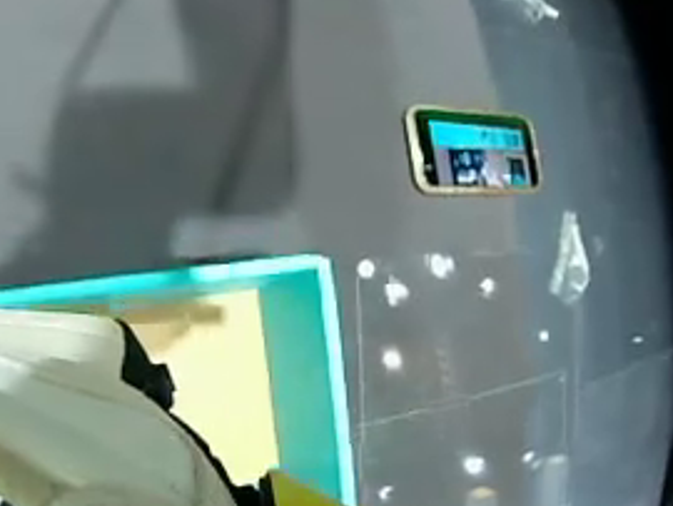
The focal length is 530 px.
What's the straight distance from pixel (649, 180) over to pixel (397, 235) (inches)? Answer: 74.0
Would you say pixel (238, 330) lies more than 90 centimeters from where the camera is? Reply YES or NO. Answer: NO
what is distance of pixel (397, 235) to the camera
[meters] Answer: 0.481
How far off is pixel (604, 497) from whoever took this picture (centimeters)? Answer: 172.1
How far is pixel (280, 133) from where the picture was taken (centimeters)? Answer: 44.2
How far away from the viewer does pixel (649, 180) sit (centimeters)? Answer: 187.0
